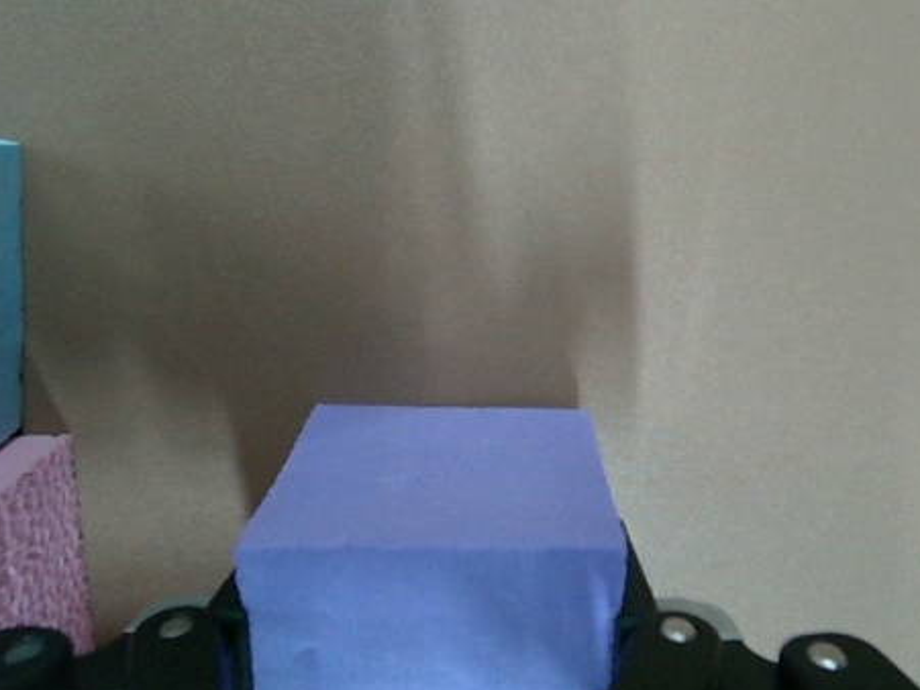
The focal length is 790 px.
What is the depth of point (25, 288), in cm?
15.6
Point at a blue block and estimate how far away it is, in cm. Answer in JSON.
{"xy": [433, 552], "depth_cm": 11.0}
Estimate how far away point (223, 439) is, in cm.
16.6
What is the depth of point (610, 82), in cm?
15.9
